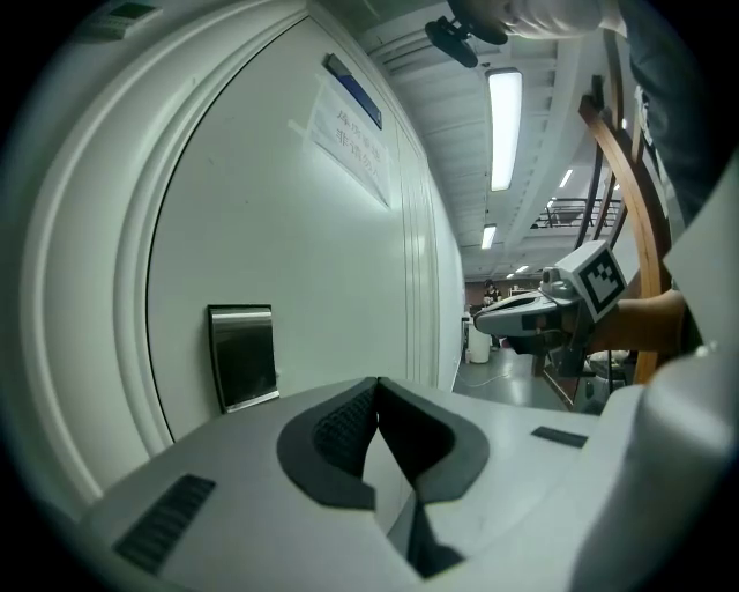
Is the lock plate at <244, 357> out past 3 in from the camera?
Yes.
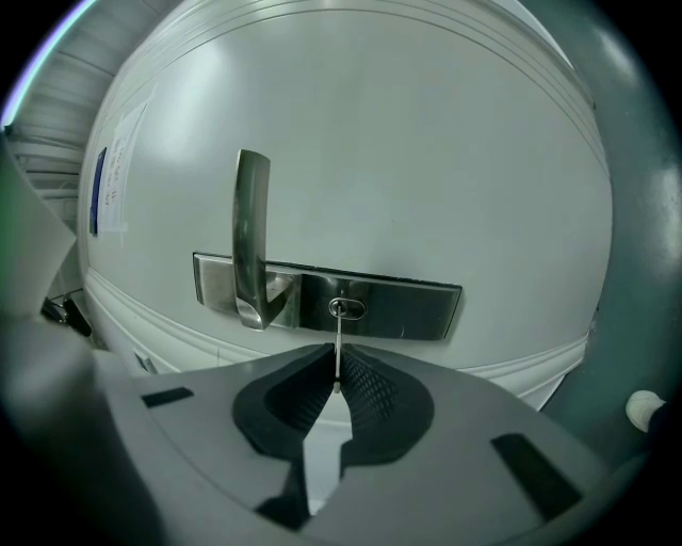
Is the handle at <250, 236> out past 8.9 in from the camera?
No.
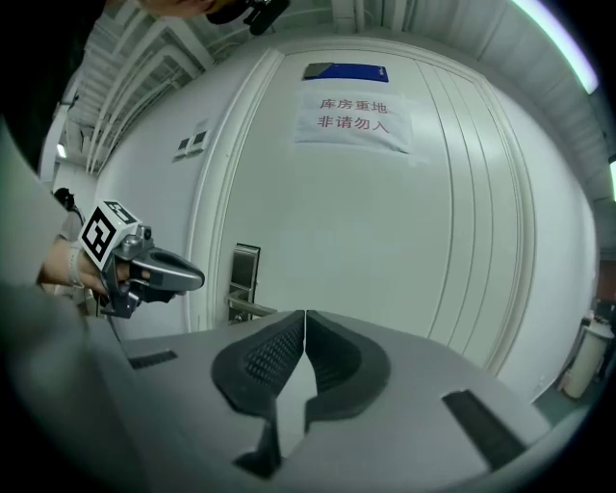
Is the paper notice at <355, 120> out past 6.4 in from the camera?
Yes.
